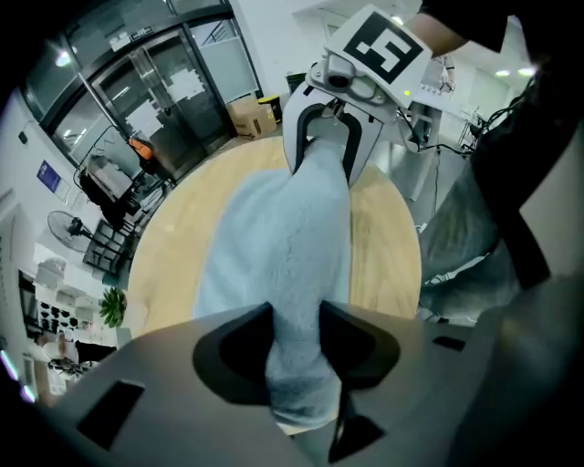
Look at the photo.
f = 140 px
Tell me how far into the scene point <265, 129> sits, measured from the camera. Reply in plain English.
Answer:
The depth is 2.0 m.
Find the distance between point <220, 149> and the camera. Reply in plain English.
Answer:
I'd say 2.3 m.
Tell me the distance from the camera to point <402, 134>. Reply in plain English.
Answer:
0.7 m from the camera.
Give me the range from the camera to point <268, 112>. Reply in plain English.
Answer:
1.8 m.
Camera-wise, point <233, 129> or point <194, 221>, which is closer? Reply in plain English.
Answer:
Closer: point <194, 221>
